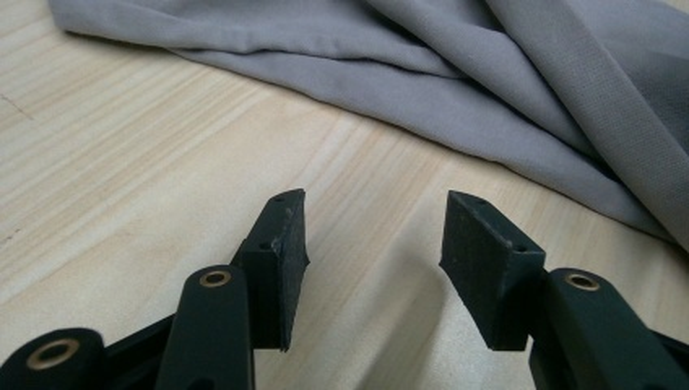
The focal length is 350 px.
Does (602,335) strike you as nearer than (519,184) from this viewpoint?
Yes

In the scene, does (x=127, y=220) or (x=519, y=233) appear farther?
(x=127, y=220)

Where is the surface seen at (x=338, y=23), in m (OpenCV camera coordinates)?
(-0.003, -0.082, 0.168)

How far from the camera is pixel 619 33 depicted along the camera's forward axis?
0.175m

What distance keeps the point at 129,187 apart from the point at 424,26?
0.132 m

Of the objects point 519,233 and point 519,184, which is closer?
point 519,233

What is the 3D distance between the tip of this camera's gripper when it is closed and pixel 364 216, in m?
0.007

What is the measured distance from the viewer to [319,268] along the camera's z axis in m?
0.109

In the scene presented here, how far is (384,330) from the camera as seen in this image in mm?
102

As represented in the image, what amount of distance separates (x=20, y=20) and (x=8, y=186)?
0.299 ft

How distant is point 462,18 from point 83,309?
18.0 centimetres

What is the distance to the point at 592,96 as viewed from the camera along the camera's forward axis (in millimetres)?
130

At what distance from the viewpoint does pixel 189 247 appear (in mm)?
108

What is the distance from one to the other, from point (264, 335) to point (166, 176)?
0.247ft

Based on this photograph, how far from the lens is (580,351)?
0.053 m

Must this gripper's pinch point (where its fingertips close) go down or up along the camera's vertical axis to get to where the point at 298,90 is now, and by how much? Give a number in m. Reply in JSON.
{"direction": "up", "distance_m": 0.051}

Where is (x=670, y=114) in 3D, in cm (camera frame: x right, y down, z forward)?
(13.7, -3.4, 14.8)

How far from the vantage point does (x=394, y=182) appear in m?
0.129

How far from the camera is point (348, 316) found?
0.103m

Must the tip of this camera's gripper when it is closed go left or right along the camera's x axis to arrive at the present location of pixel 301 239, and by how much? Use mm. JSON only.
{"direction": "left", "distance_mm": 21}

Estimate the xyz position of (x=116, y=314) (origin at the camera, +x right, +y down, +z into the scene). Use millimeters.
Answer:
(-63, 33, 96)

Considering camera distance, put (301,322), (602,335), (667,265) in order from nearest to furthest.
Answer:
(602,335) → (301,322) → (667,265)

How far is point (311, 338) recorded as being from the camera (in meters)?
0.098

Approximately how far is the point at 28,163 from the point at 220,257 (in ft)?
0.248

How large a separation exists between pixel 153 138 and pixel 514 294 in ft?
0.412

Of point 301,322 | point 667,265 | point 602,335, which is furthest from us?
point 667,265

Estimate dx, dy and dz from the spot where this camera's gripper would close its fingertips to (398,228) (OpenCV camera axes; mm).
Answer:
(9, 4, 6)
